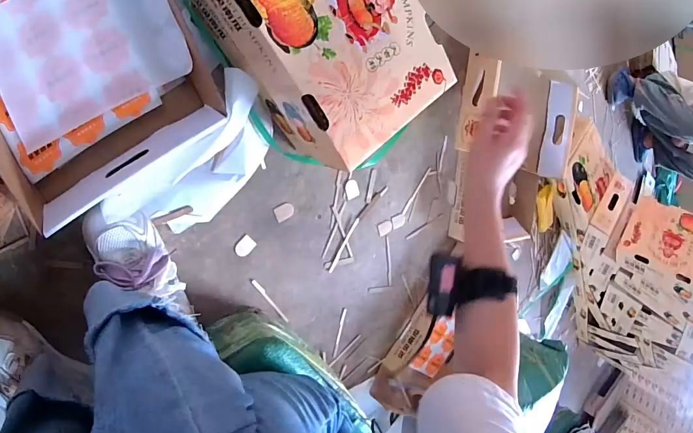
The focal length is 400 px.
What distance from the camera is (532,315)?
1.15 meters

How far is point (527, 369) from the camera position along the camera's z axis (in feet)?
2.76

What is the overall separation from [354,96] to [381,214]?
30.1cm

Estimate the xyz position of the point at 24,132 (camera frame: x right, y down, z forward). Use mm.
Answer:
(-386, -113, 366)

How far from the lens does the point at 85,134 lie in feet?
1.36

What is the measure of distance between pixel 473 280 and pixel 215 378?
0.28 meters

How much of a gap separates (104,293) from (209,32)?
0.35 metres

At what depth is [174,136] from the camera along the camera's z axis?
1.497ft

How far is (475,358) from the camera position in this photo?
378 millimetres

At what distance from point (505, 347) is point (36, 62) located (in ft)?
2.02

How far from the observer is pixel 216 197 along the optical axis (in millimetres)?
538

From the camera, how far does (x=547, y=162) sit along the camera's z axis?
2.660 ft

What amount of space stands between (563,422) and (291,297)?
1.58 metres

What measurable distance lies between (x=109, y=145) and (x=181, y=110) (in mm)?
108

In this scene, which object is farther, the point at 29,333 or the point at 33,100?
the point at 29,333

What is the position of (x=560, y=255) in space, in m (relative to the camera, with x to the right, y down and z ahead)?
(0.645, 0.102, 1.077)

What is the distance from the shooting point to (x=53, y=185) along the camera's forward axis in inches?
16.52

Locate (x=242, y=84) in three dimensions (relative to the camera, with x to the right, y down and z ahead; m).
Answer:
(-0.124, -0.164, 0.464)

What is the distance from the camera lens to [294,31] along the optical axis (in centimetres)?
39.7
